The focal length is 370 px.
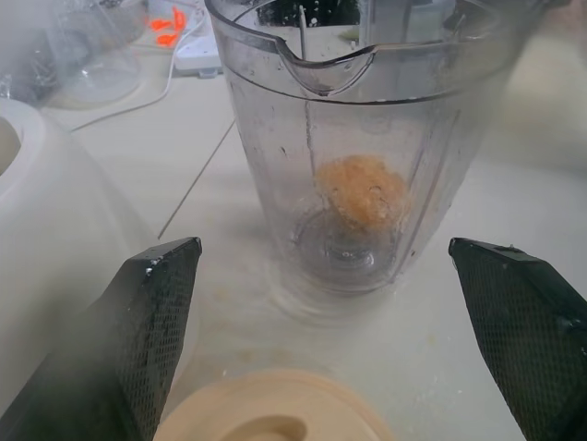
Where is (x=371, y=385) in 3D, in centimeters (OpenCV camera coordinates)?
(4.3, 9.1, 20.0)

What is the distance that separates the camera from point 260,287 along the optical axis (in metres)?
0.251

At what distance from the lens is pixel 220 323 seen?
23.4 cm

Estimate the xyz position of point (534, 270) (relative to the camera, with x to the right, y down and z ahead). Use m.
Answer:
(0.047, 0.010, 0.072)

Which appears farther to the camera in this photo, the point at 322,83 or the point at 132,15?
the point at 132,15

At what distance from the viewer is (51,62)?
0.440 meters

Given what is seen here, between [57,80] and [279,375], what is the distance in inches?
18.17

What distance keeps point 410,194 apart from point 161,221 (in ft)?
0.681

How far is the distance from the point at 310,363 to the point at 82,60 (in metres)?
0.461

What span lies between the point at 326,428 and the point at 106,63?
514 mm

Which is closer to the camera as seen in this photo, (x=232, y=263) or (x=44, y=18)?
(x=232, y=263)

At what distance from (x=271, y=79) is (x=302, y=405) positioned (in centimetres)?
15.0

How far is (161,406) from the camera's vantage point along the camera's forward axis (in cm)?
7.1

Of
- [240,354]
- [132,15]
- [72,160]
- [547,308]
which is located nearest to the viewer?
[547,308]

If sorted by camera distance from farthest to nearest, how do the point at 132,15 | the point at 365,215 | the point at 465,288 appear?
the point at 132,15, the point at 365,215, the point at 465,288

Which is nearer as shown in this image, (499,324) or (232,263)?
(499,324)

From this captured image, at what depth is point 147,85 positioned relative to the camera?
0.460 metres

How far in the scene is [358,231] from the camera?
18.8 cm

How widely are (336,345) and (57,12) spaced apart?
1.501ft

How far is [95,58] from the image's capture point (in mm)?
466

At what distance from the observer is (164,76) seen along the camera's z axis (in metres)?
0.475

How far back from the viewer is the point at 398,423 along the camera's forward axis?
7.29 inches

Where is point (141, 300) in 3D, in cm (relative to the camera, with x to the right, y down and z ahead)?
(-2.7, 1.4, 6.5)
